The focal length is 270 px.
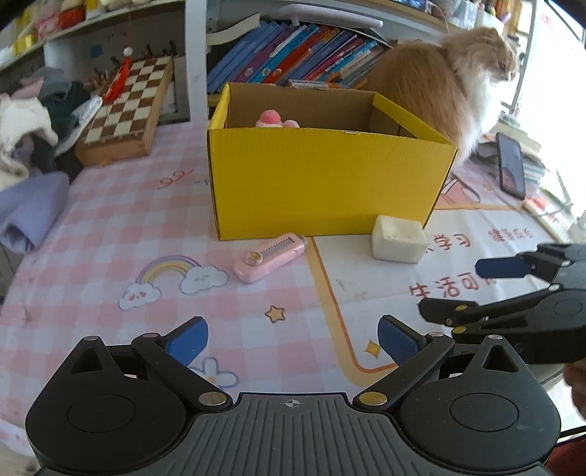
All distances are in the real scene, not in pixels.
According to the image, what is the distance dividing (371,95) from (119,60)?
2.388 feet

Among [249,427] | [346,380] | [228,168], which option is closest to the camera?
[249,427]

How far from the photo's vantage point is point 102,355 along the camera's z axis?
7.0cm

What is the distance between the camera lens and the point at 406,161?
0.764 ft

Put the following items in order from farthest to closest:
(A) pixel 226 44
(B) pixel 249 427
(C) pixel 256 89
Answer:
(A) pixel 226 44 → (C) pixel 256 89 → (B) pixel 249 427

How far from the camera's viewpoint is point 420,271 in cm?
26.4

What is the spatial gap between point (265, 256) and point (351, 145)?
0.122 m

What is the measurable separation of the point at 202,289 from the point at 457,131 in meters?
0.456

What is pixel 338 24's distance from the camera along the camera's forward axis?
463mm

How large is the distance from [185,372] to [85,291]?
22.0 cm

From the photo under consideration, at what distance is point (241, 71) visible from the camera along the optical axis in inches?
20.90

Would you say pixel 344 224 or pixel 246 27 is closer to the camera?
pixel 344 224

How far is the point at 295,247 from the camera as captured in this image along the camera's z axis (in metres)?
0.253

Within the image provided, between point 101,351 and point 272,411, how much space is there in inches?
2.48

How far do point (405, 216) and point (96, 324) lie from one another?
329 mm

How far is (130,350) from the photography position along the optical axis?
8.1 cm

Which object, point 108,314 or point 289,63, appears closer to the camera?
point 108,314

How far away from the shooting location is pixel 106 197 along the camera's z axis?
1.018ft

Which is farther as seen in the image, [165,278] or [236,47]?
[236,47]

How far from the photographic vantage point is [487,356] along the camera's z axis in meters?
0.070

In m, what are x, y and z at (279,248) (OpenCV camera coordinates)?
(-0.013, -0.004, 0.249)

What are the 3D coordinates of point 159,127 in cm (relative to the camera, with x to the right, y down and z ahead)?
(-28.7, -26.7, 49.1)

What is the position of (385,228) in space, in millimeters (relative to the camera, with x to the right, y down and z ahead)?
(90, -24, 261)
